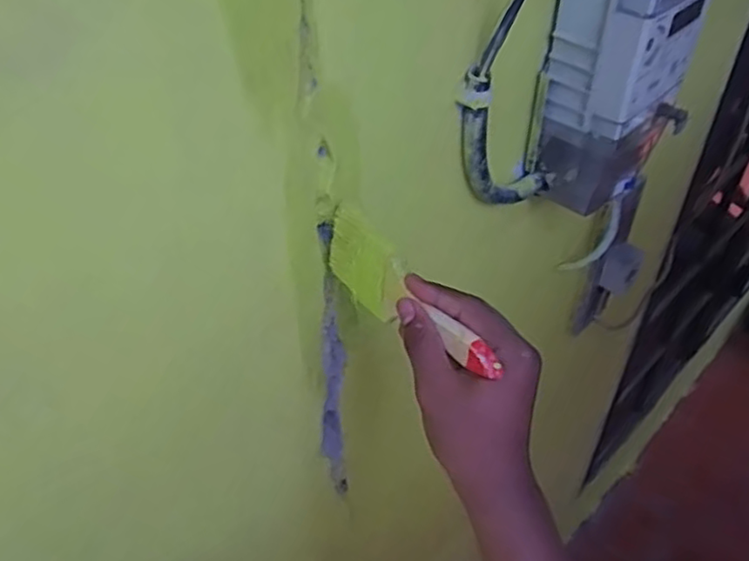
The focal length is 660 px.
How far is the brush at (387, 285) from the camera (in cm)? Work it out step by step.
Edge pixels: (333, 215), (497, 380)
Actual size across the view ≈ 15.6 cm
Size in the image = √((497 − 333)² + (380 − 215)²) = 233 px
Distance from the camera = focal length × actual size ÷ size in the image = 660 × 15.6 ÷ 233 = 44.2 cm
